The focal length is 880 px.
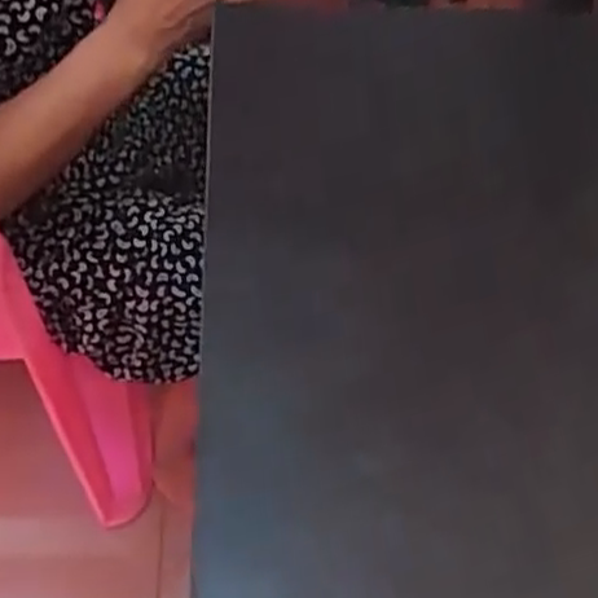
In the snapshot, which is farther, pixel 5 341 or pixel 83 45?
pixel 5 341

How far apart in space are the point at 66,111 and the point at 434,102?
291mm

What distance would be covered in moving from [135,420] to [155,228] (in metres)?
0.240

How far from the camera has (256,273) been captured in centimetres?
36.9

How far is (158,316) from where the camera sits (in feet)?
2.738

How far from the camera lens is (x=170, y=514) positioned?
1071 millimetres

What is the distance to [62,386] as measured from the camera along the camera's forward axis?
0.907 meters

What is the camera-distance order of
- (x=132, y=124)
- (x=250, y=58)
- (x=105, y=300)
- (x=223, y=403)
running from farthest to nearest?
(x=132, y=124), (x=105, y=300), (x=250, y=58), (x=223, y=403)

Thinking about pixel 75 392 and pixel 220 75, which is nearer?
pixel 220 75

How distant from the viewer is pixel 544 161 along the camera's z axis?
0.406 m

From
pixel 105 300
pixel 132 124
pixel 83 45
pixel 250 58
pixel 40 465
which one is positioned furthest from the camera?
pixel 40 465

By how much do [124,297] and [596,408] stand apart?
551 mm

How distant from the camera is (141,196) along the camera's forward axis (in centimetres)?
84.2

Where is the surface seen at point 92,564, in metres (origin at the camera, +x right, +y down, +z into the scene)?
(-0.240, 0.309, 1.052)

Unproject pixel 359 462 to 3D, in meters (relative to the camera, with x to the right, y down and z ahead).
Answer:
(0.022, 0.059, 0.318)

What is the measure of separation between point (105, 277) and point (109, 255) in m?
0.021

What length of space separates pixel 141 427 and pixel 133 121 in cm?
33.0

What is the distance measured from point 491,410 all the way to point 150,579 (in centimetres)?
79.7

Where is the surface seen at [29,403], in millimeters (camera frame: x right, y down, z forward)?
(-351, 135, 1168)

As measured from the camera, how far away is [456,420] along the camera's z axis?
33.1cm

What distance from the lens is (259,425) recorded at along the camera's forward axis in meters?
0.330

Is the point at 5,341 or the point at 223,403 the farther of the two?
the point at 5,341

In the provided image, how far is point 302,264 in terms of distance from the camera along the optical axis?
1.189ft
